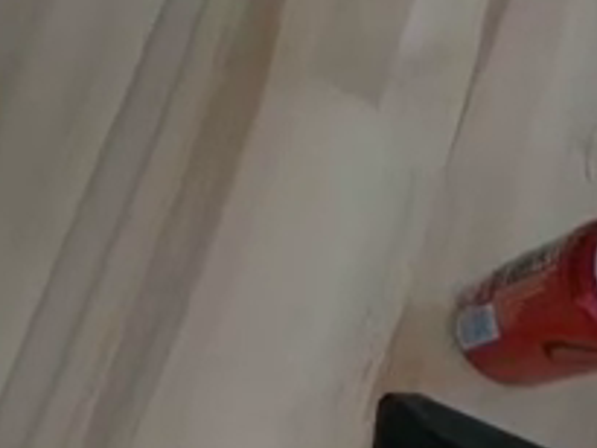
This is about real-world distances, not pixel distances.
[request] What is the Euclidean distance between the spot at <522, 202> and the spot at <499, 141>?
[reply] 3.9 centimetres.
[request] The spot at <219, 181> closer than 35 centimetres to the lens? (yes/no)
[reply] No.
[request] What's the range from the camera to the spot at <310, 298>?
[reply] 53.1 centimetres.
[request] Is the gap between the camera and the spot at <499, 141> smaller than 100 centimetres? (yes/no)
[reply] Yes.
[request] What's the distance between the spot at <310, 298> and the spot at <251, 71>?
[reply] 13.7 centimetres.
